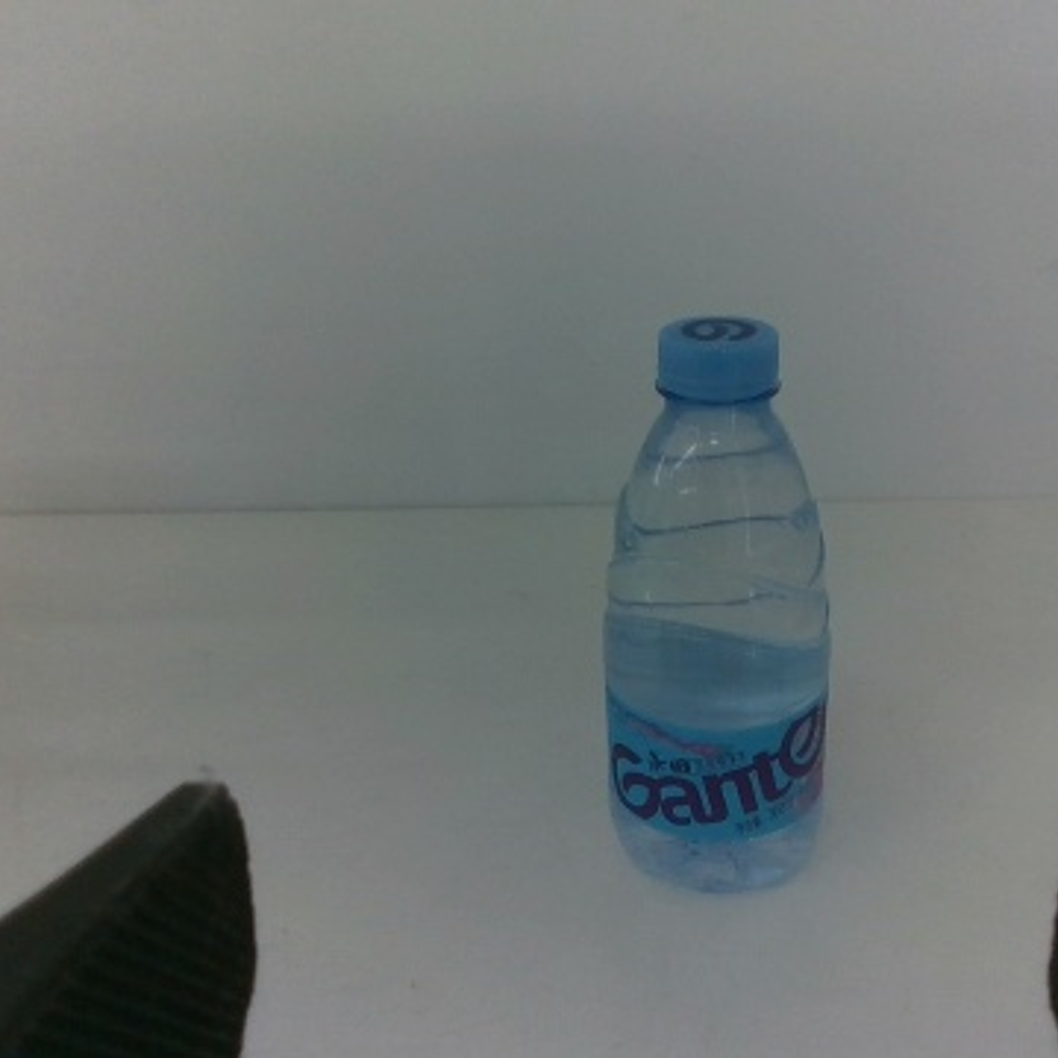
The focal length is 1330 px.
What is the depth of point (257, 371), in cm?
63.3
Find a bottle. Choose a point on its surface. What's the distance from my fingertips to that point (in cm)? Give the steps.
Where the fingertips would meet: at (648, 894), depth ≈ 11.9 cm
Bottle: at (718, 642), depth ≈ 35.7 cm
Ahead = object depth - fingertip depth = 35.7 - 11.9 = 23.8 cm
Right of the fingertips ≈ 3.4 cm
Down from the fingertips ≈ -0.4 cm
Distance = sqrt(ahead^2 + right^2 + down^2) = sqrt(23.8^2 + 3.4^2 + (-0.4)^2) = 24.0 cm
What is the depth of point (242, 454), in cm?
65.2
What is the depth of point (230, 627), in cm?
55.3
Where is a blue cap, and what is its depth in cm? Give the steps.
Position in the image: (718, 351)
Edges: (659, 360), (777, 360)
Size in the image = 777 - 659 = 118 px
True size ≈ 3.0 cm
Depth = focal length * true size / size in the image = 1330 * 3.0 / 118 = 33.8 cm
